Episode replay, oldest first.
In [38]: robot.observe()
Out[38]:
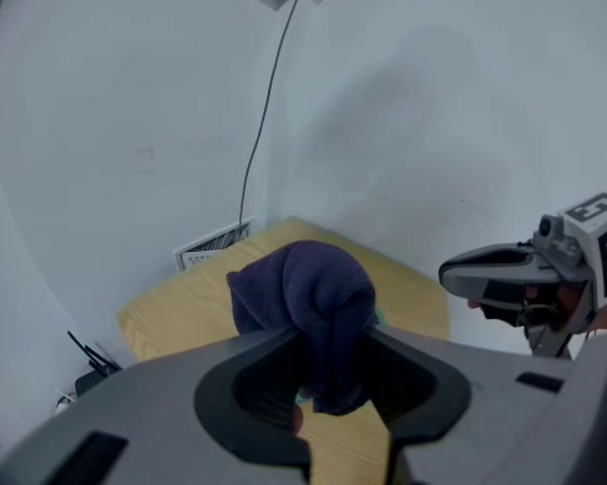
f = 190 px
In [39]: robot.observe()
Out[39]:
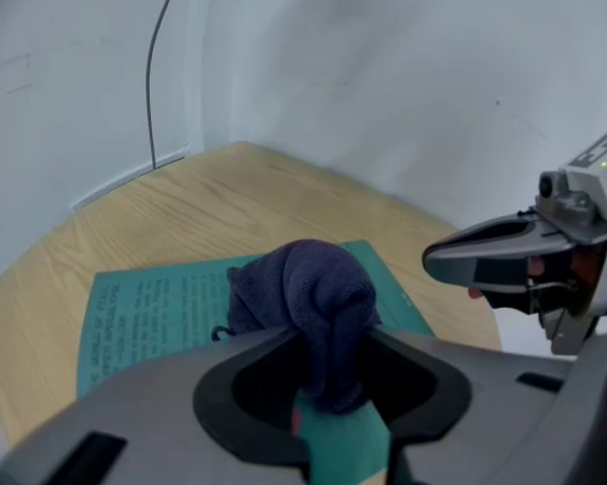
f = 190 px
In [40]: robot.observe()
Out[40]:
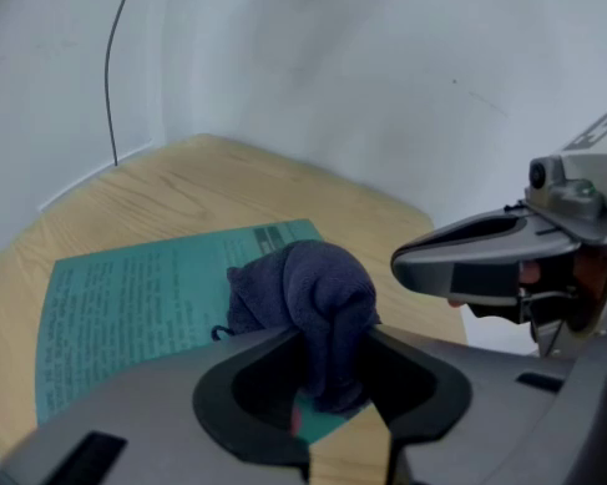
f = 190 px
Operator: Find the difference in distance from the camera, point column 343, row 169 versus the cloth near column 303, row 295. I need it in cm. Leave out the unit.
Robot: 30.6
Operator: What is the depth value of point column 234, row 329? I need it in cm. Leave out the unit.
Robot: 11.3
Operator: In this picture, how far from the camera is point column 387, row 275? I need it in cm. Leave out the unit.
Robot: 22.2
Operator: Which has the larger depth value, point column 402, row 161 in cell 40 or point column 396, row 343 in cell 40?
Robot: point column 402, row 161 in cell 40
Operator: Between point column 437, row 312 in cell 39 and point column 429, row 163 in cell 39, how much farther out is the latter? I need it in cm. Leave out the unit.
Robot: 12.7
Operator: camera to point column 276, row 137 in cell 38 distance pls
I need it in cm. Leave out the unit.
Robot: 57.1
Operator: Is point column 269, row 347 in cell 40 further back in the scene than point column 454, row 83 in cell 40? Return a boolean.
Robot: false
